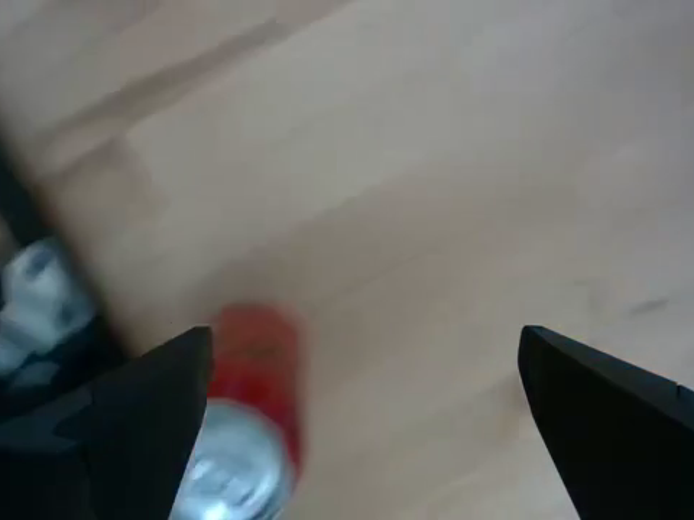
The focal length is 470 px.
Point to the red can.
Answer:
(242,419)

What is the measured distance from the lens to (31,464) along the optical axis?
0.048 meters

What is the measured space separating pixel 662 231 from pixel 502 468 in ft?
0.575

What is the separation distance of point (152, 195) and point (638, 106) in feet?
0.933

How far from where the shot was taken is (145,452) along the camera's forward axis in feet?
0.238

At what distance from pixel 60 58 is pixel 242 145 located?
0.109 meters

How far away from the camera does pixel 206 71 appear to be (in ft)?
0.835

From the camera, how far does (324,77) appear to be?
10.30 inches

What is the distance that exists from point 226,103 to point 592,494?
24.3cm

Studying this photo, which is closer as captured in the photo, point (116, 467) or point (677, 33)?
point (116, 467)

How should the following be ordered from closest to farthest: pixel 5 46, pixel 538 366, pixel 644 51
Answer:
pixel 538 366 < pixel 5 46 < pixel 644 51

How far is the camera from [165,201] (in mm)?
260

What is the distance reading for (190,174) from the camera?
26.0cm

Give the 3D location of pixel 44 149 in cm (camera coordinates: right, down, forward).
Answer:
(-17.0, -6.2, 25.0)

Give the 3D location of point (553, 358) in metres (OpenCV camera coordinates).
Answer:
(0.040, 0.019, 0.093)

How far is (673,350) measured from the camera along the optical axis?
0.994 feet

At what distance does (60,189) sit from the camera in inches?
9.98

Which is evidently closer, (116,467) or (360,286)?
(116,467)
